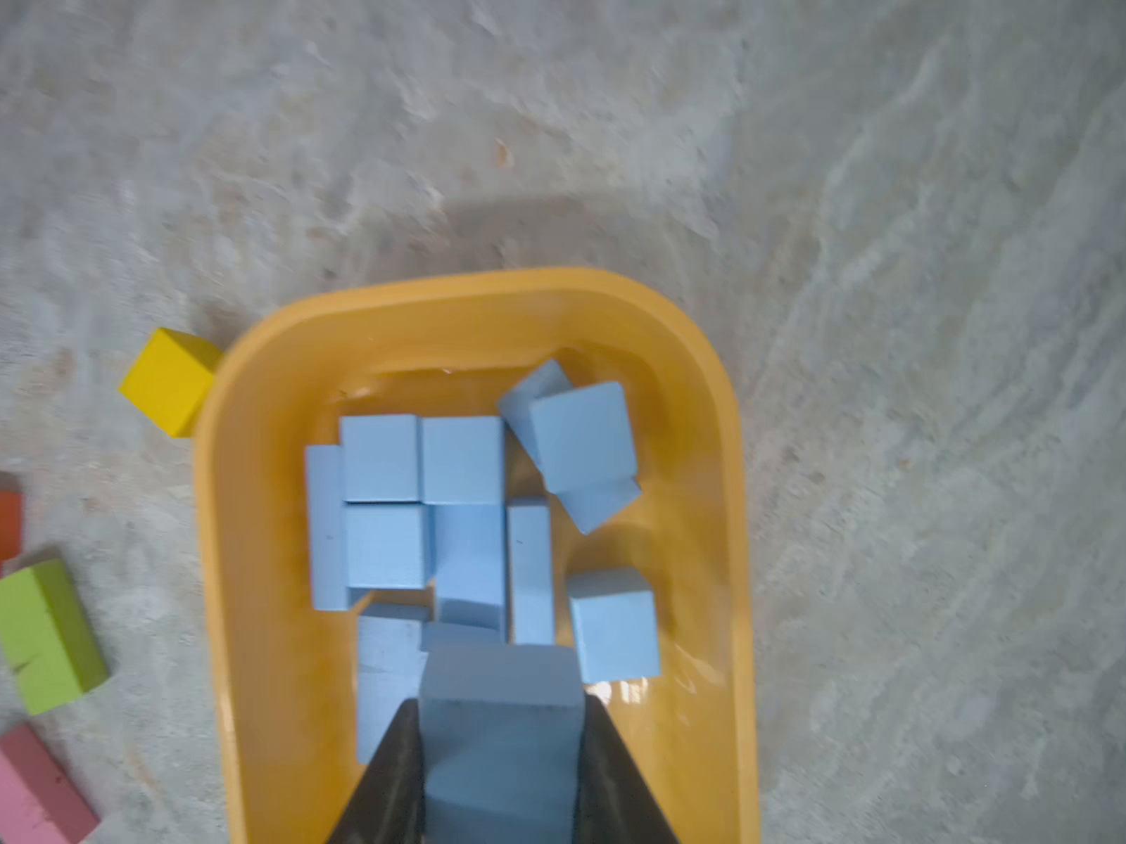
The object referred to as the green block near (31, 602) is roughly 60 mm long.
The estimated depth of the yellow cube near (167, 385) from the camera is 187 mm.
The depth at the yellow tray near (425, 347) is 187 mm.
Measured from the camera, the green block near (31, 602) is 216 mm away.
